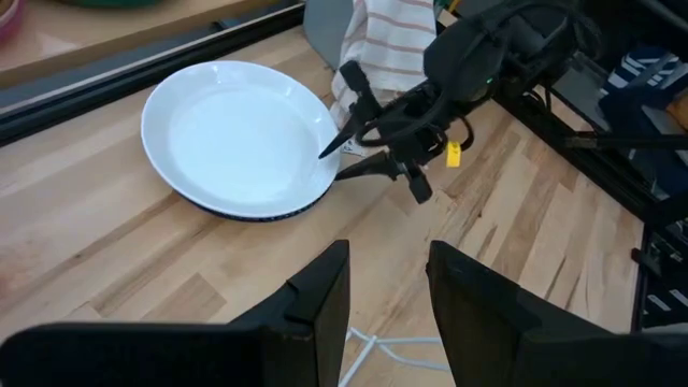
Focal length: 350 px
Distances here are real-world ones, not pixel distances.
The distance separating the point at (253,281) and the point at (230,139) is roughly 17.9 cm.
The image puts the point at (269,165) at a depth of 43.1 cm.
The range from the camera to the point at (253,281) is 36.4 cm.
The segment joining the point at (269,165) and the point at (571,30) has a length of 36.4 cm.
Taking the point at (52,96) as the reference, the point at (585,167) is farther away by 29.6 cm.
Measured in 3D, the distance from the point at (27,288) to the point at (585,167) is 84.1 cm.
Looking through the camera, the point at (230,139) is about 43.0 cm away.
